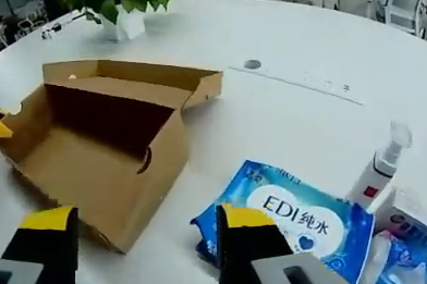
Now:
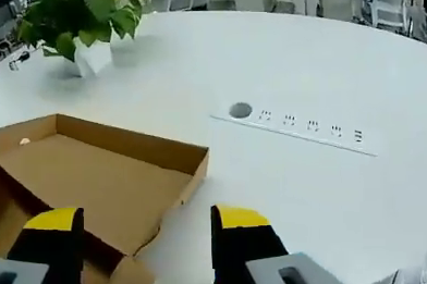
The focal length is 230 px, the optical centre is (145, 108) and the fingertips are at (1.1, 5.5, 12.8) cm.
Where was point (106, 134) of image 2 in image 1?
[141, 70]
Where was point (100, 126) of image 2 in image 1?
[137, 65]
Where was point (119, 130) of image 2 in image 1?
[152, 65]
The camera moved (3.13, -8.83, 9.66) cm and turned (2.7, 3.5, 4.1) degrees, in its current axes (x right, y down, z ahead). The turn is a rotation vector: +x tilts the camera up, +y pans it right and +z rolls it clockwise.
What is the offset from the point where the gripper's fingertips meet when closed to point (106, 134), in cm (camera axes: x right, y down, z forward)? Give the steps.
Match in image 1: (141, 70)
Lens distortion: small
Corrected for the turn = (141, 70) rotated by (-2.7, -3.5, -4.1) degrees = (125, 82)
Parallax in y = 82 - 134 = -52 px
Pixels from centre = 82 - 108 = -26 px
Depth = (focal length * move down - pixels from centre * move ahead) / parallax = (230 * (-8.83) - (-26) * 9.66) / (-52) = (-2030.9 - (-251.16)) / (-52) = -1779.74 / (-52) = 34.2 cm
Right of the camera: about -6.0 cm
Down from the camera: about 3.9 cm
From the fingertips = (right, down, depth) - fingertips = (-6.0, 3.9, 34.2) - (1.1, 5.5, 12.8) = (-7.1, -1.6, 21.4) cm
Between the fingers? no
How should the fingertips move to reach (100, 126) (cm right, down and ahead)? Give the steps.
Match in image 1: (137, 65)
Lens distortion: small
Corrected for the turn = (137, 65) rotated by (-2.7, -3.5, -4.1) degrees = (120, 77)
Parallax in y = 77 - 126 = -49 px
Pixels from centre = 77 - 108 = -31 px
Depth = (focal length * move down - pixels from centre * move ahead) / parallax = (230 * (-8.83) - (-31) * 9.66) / (-49) = (-2030.9 - (-299.46)) / (-49) = -1731.44 / (-49) = 35.3 cm
Right of the camera: about -7.0 cm
Down from the camera: about 2.9 cm
From the fingertips = (right, down, depth) - fingertips = (-7.0, 2.9, 35.3) - (1.1, 5.5, 12.8) = (-8.1, -2.6, 22.5) cm
Between the fingers? no
